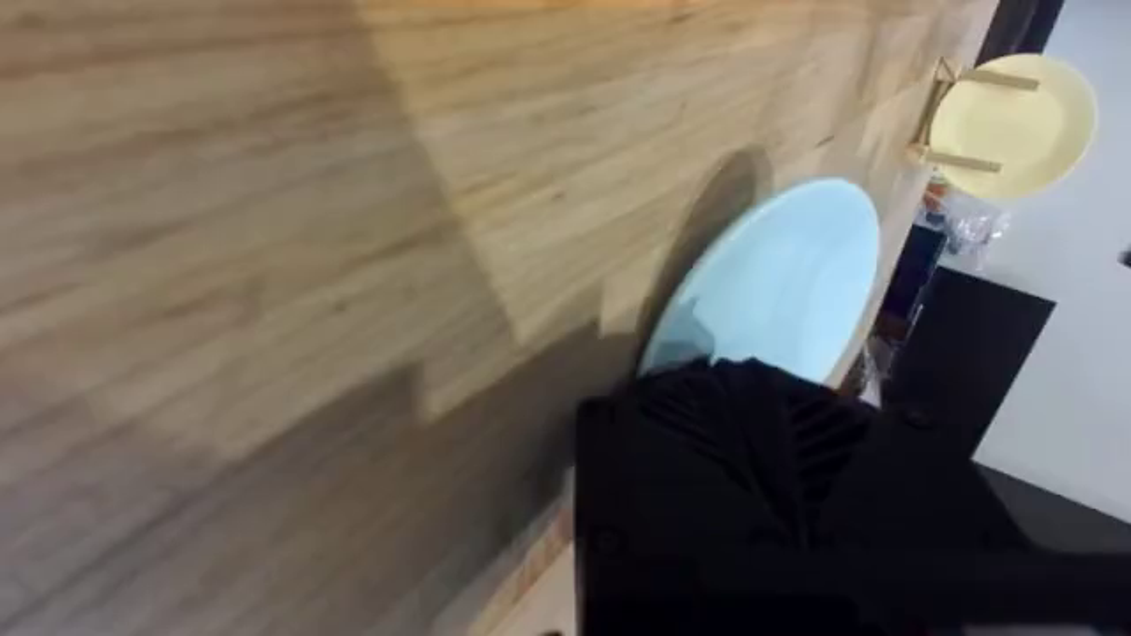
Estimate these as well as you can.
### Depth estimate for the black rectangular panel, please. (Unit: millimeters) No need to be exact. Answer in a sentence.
From the viewpoint of this photo, the black rectangular panel is 2145 millimeters away.

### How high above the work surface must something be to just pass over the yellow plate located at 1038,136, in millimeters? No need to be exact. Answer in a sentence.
The top of the yellow plate located at 1038,136 is 113 millimeters above the work surface.

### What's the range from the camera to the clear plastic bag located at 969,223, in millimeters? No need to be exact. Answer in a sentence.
The clear plastic bag located at 969,223 lies at roughly 2181 millimeters from the camera.

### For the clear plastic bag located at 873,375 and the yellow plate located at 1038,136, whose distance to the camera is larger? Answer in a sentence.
Of the clear plastic bag located at 873,375 and the yellow plate located at 1038,136, the one farther from the camera is the clear plastic bag.

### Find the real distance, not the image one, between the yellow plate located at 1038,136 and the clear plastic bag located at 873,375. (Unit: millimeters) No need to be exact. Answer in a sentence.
Between the yellow plate located at 1038,136 and the clear plastic bag located at 873,375, the distance is 1949 millimeters.

